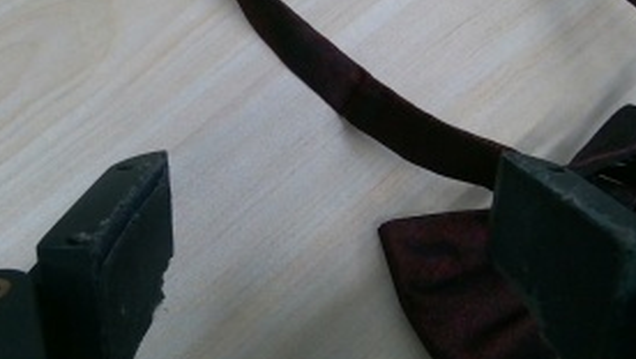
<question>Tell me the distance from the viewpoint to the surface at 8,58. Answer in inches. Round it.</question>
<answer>About 6 in.</answer>
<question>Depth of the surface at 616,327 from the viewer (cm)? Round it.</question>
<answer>About 7 cm.</answer>
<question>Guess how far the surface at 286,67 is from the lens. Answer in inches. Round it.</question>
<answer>About 6 in.</answer>
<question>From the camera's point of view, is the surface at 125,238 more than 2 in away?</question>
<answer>Yes.</answer>
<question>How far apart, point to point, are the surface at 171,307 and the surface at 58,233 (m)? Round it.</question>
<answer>About 0.06 m.</answer>
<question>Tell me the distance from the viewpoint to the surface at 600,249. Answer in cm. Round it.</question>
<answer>About 7 cm.</answer>
